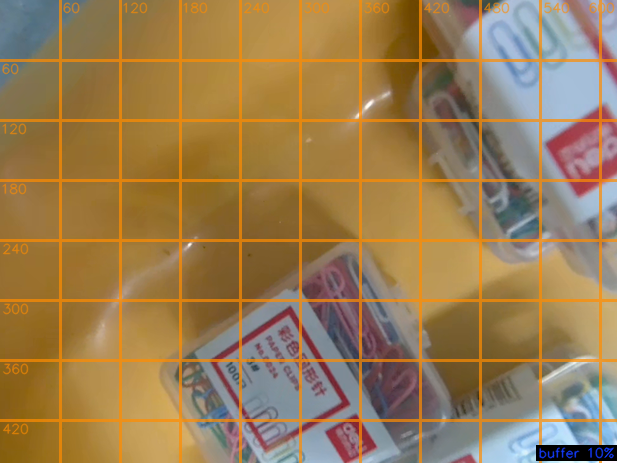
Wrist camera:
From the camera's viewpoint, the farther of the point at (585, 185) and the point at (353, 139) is the point at (353, 139).
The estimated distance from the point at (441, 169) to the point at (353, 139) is 0.03 meters.
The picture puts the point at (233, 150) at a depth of 0.12 meters.
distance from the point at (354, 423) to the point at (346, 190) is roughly 0.06 meters
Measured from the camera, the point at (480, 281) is 0.12 meters away.
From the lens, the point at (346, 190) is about 0.13 meters away.
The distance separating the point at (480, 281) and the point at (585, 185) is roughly 0.05 meters.
